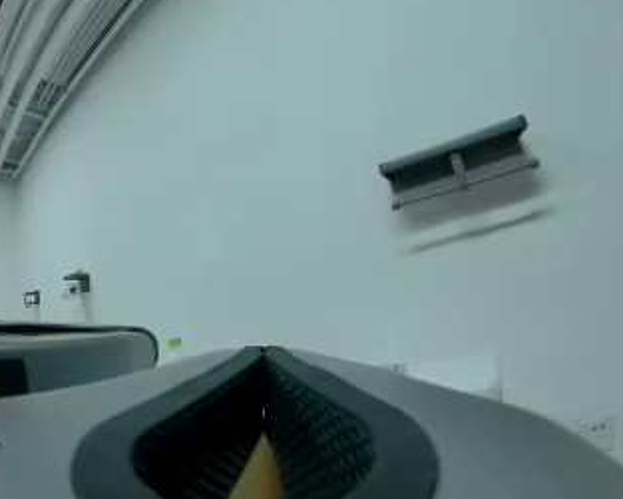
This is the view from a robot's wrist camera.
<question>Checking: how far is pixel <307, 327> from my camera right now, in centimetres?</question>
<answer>75.7</answer>
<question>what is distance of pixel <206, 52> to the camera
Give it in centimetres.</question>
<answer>94.6</answer>
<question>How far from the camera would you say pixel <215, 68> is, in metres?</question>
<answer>0.918</answer>
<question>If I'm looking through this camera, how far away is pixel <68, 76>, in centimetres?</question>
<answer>156.9</answer>
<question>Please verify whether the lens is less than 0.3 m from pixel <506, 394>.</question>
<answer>No.</answer>
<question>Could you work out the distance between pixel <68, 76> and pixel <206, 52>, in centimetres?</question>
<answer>162.8</answer>
